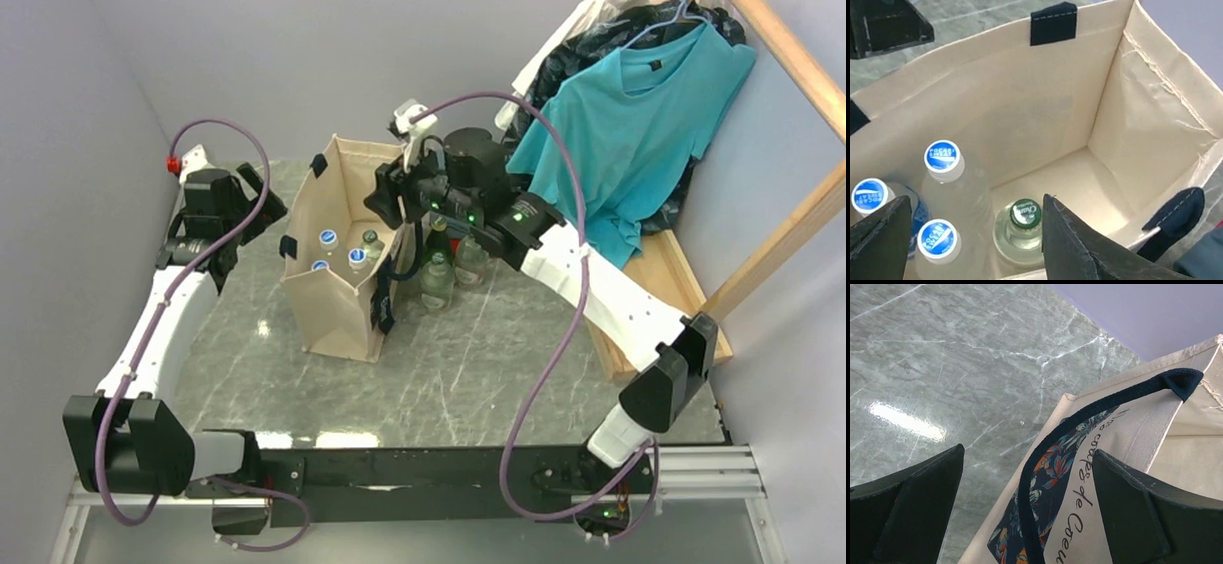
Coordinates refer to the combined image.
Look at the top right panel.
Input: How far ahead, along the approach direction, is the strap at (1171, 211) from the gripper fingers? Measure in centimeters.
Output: 4.0 centimeters
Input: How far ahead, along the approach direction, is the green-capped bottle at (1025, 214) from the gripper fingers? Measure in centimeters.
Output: 9.0 centimeters
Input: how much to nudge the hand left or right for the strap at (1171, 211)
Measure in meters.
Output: 0.114 meters right
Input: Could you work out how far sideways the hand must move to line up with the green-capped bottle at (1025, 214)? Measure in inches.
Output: 1.4 inches right
